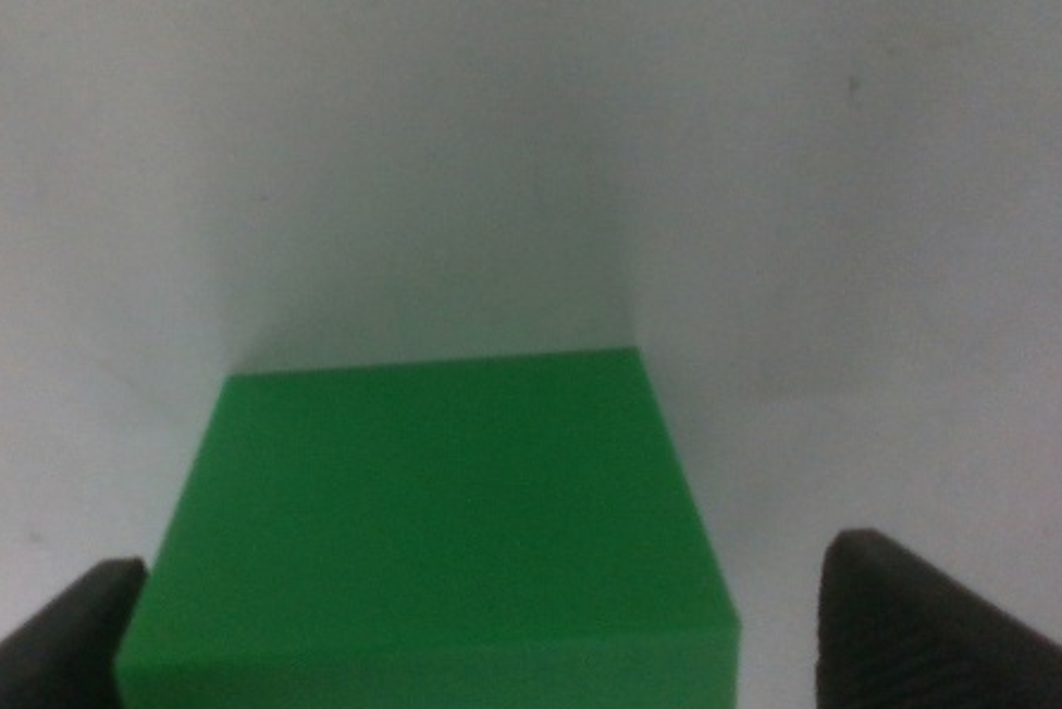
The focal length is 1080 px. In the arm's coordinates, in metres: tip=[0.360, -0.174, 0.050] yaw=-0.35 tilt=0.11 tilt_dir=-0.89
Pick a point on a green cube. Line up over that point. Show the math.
Green cube: at (433, 617)
Where the gripper would land: (478, 535)
Offset right in the picture ~ -0.008 m
Offset up in the picture ~ 0.022 m (measured parallel to the ground, though from here the point appears below the landing spot)
Picture right, in the arm's axes = (cos(yaw), sin(yaw)) = (cos(-0.35), sin(-0.35)) = (0.939, -0.343)
Picture up, in the arm's axes = (-sin(yaw), cos(yaw)) = (0.343, 0.939)
Move = offset right * picture right + offset up * picture up = -0.008 * (0.939, -0.343) + 0.022 * (0.343, 0.939) = (0.000, 0.023) m
Target = tip + move = (0.360, -0.174) + (0.000, 0.023) = (0.360, -0.151) m
Length of the move = sqrt(0.000**2 + 0.023**2) = 0.023 m
Lined up to begin with (within 0.02 m)? 0.023 >= 0.02, so no
